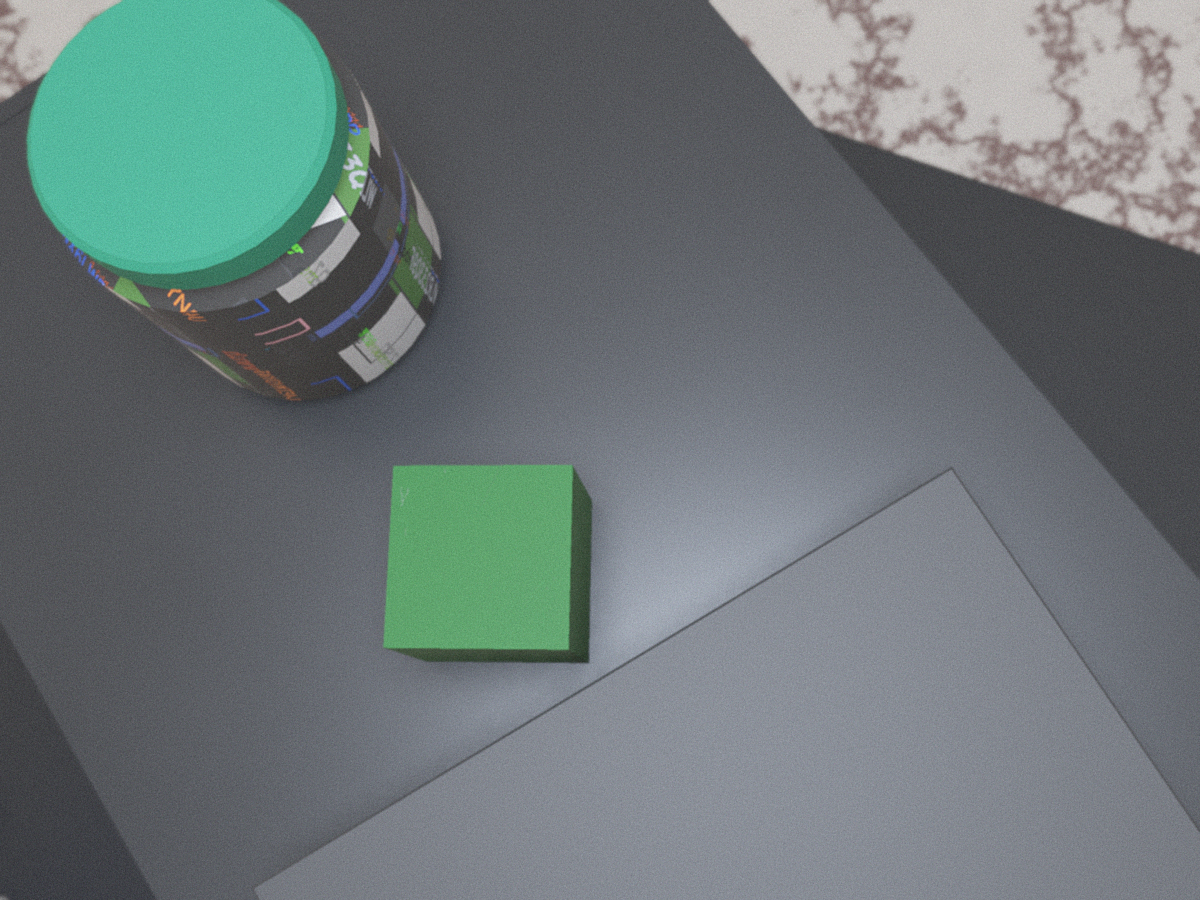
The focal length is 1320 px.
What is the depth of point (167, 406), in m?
0.43
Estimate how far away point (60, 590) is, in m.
0.42
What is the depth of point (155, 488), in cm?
42.4
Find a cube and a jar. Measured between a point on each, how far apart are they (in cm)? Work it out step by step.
Cube: at (489, 564), depth ≈ 35.6 cm
Jar: at (236, 192), depth ≈ 32.2 cm
Difference across the image ≈ 11.1 cm
Depth difference = 35.6 - 32.2 = 3.4 cm
Distance = √(difference across the image² + depth difference²) = √(11.1² + 3.4²) = 11.6 cm
